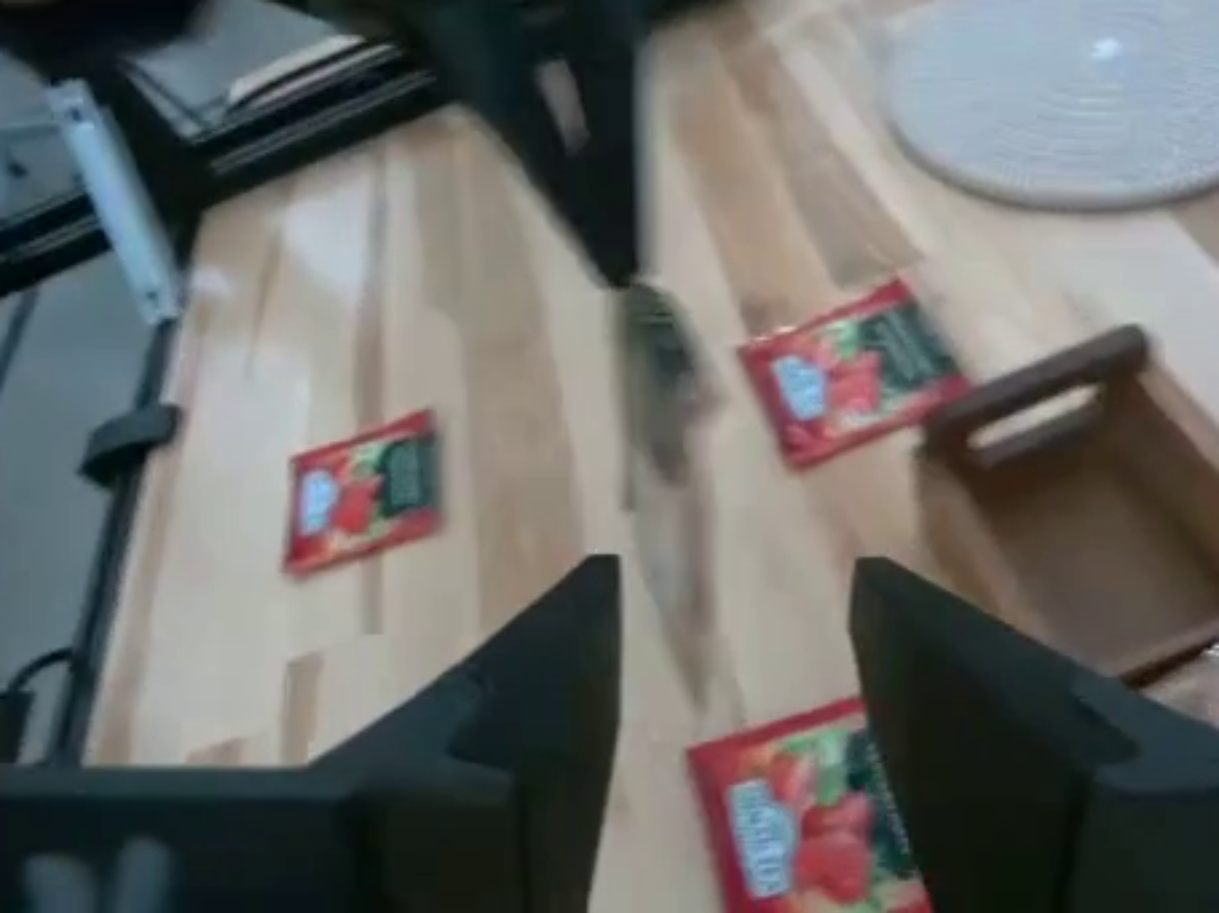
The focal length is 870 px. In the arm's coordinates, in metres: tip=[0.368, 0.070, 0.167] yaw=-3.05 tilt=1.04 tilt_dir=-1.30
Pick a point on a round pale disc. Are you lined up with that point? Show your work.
Round pale disc: at (1121, 44)
Spot straight below the gripper: (874, 868)
Gap right in the image ~ 0.162 m
Gap up in the image ~ 0.337 m
Image right, in the arm's axes = (cos(yaw), sin(yaw)) = (cos(-3.05), sin(-3.05)) = (-0.996, -0.091)
Image up, in the arm's axes = (-sin(yaw), cos(yaw)) = (0.091, -0.996)
Move = gap right * image right + gap up * image up = 0.162 * (-0.996, -0.091) + 0.337 * (0.091, -0.996) = (-0.131, -0.350) m
Target = tip + move = (0.368, 0.070) + (-0.131, -0.350) = (0.237, -0.280) m
Length of the move = sqrt((-0.131)**2 + (-0.350)**2) = 0.374 m
Lined up (within 0.02 m)? 0.374 >= 0.02, so no
